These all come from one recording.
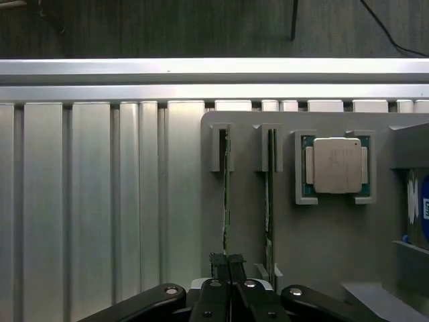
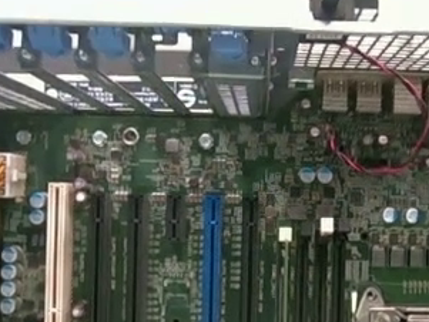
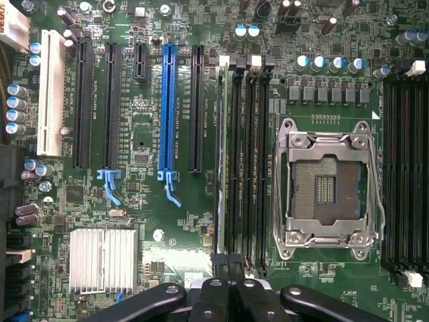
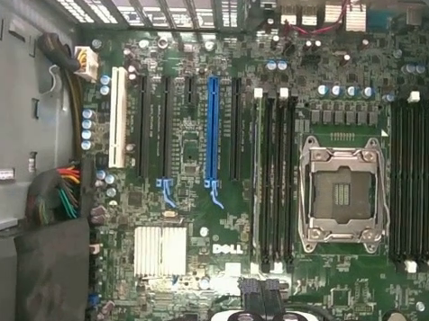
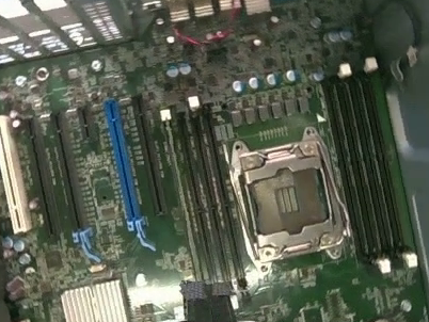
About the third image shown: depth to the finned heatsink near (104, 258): 18.2 cm
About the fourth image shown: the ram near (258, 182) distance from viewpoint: 30.9 cm
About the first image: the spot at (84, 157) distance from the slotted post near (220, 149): 11.5 cm
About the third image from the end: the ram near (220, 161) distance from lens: 17.3 cm
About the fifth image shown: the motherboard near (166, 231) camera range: 32.0 cm
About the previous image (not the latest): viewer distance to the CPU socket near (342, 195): 30.7 cm
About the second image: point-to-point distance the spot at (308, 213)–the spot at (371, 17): 16.1 cm
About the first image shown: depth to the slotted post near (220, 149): 19.6 cm
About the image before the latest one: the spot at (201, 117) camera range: 31.8 cm
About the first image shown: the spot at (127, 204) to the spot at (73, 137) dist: 7.1 cm
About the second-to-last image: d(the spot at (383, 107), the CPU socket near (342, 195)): 8.8 cm
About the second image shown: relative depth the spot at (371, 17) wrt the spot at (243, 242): -14.3 cm
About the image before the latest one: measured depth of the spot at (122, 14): 29.3 cm
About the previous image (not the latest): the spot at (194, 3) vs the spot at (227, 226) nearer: The spot at (194, 3)
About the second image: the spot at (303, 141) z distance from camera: 30.9 cm
